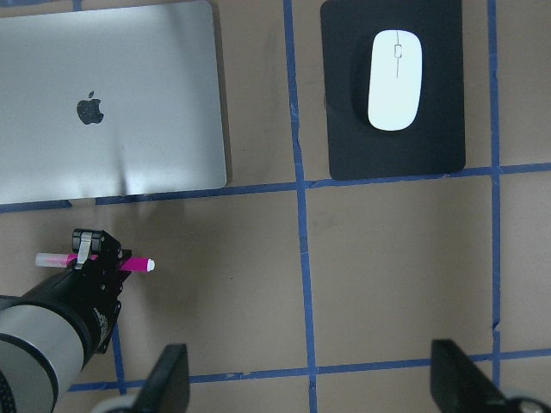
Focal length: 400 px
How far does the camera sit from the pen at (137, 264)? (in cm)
43 cm
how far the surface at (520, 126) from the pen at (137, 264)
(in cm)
47 cm
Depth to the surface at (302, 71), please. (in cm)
46 cm
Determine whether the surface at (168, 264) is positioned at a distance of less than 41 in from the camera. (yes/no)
Yes
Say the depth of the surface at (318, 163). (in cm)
48 cm
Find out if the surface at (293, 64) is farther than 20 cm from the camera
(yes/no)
Yes
